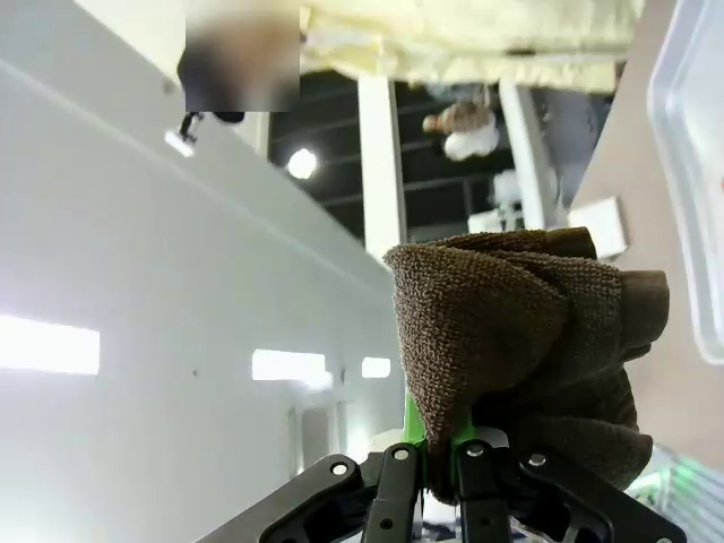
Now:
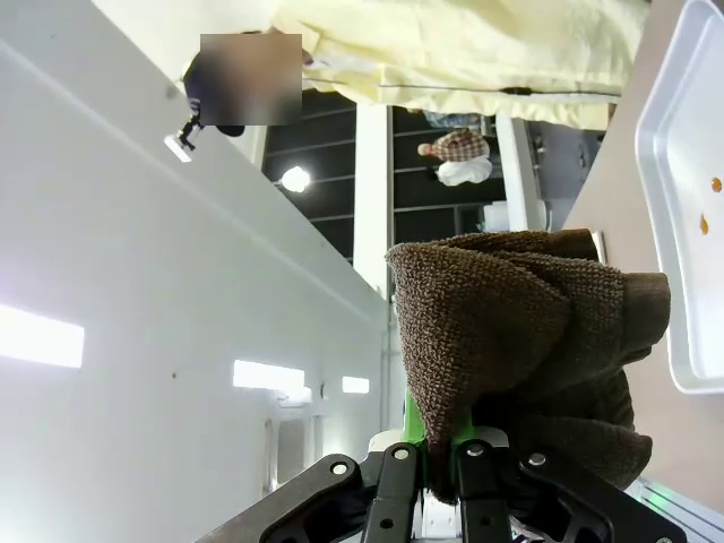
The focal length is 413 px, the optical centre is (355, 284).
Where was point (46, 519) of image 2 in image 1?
[74, 527]
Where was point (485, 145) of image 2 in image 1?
[491, 114]
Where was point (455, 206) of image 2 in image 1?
[464, 179]
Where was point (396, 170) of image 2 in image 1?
[402, 145]
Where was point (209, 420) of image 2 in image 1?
[232, 413]
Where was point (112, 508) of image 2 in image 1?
[140, 509]
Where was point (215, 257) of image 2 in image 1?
[226, 249]
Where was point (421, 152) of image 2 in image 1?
[426, 127]
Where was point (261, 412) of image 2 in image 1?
[284, 402]
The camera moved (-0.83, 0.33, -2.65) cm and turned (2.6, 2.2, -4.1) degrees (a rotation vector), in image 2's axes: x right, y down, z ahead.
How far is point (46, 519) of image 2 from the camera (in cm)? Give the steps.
In image 1: (74, 527)
Lens distortion: too large to triangulate
Depth ~ 111.8 cm
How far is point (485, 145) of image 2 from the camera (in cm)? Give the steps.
In image 1: (491, 114)
Lens distortion: too large to triangulate
Depth ~ 532.3 cm
